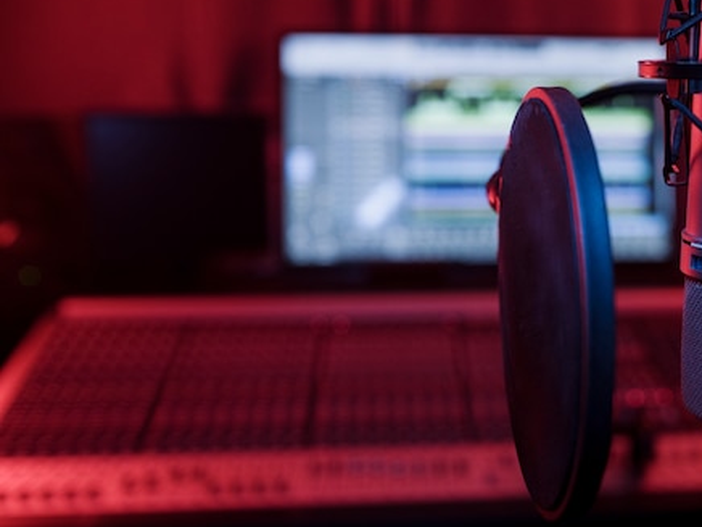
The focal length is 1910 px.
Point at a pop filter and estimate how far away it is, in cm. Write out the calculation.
Location: (556, 303)
Edges: (546, 87), (565, 516)
Apparent size = sqrt((565 - 546)^2 + (516 - 87)^2) = 429 px
Real size ≈ 15.5 cm
Distance from the camera = focal length * real size / apparent size = 1910 * 15.5 / 429 = 69.0 cm
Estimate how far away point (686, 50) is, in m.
0.744
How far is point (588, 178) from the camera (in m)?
0.663
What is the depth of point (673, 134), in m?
0.742
